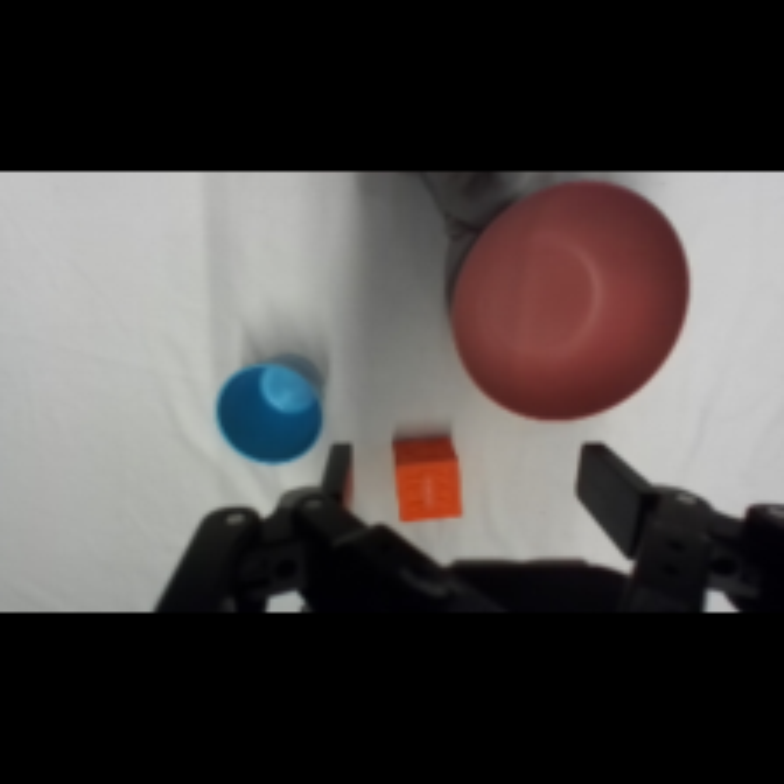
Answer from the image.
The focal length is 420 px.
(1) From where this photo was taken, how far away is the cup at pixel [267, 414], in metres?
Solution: about 0.383 metres
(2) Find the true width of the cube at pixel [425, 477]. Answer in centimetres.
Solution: about 5.4 centimetres
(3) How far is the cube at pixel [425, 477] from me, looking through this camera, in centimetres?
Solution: about 36.2 centimetres
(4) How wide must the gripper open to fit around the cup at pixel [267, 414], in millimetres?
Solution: about 86 millimetres
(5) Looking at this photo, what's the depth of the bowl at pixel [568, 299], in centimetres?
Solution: about 36.7 centimetres
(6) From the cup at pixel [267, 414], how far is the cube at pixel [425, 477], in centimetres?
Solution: about 15.2 centimetres
